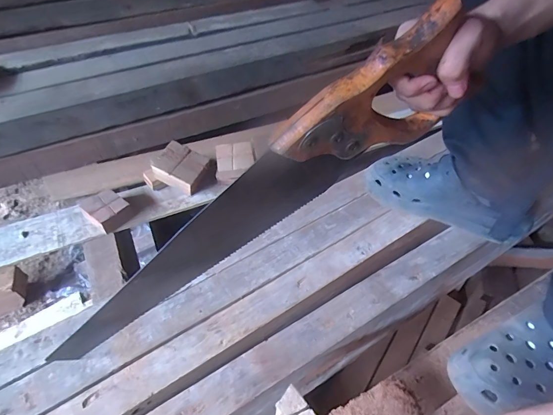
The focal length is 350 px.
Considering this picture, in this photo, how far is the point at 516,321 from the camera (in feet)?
1.24

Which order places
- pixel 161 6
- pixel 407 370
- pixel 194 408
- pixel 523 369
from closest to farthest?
pixel 523 369
pixel 194 408
pixel 407 370
pixel 161 6

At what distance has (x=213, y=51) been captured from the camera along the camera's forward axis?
3.379 feet

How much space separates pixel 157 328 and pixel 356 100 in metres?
0.38

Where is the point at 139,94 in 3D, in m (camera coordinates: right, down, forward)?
(-0.331, -0.275, 0.881)

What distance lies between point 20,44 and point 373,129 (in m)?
1.19

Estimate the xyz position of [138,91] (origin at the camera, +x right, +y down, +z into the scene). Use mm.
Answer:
(-332, -282, 878)

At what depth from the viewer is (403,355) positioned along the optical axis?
77.7 centimetres

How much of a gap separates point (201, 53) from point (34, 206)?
0.80 meters

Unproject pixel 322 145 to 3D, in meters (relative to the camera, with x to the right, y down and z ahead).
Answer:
(0.040, -0.052, 0.293)

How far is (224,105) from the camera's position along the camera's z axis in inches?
39.62

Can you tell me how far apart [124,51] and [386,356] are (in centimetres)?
108.4

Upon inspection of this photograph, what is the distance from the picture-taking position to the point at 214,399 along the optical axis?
0.41 metres

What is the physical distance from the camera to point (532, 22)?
29.9cm

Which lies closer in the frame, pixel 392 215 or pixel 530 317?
pixel 530 317

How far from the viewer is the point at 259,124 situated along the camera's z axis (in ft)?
3.54

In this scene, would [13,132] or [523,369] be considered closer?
[523,369]

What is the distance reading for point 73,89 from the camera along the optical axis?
911 millimetres

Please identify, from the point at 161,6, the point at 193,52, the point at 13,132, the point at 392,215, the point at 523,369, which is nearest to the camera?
the point at 523,369

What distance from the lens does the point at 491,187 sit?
18.50 inches

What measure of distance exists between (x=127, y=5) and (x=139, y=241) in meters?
0.73

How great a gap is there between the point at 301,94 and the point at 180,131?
1.263 ft

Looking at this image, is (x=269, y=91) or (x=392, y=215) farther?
(x=269, y=91)
